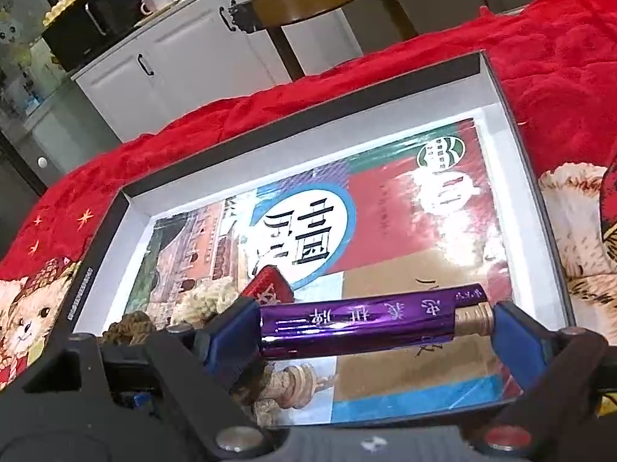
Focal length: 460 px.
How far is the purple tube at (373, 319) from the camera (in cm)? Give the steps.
Actual size ≈ 1.7 cm
Edge pixels: (371, 296), (377, 351)
Size in pixels = √((377 − 371)² + (351 − 296)²) = 55 px
Depth = focal length × actual size / size in pixels = 460 × 1.7 / 55 = 14.2 cm
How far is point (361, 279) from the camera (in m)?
0.232
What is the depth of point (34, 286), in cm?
41.6
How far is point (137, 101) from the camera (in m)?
1.882
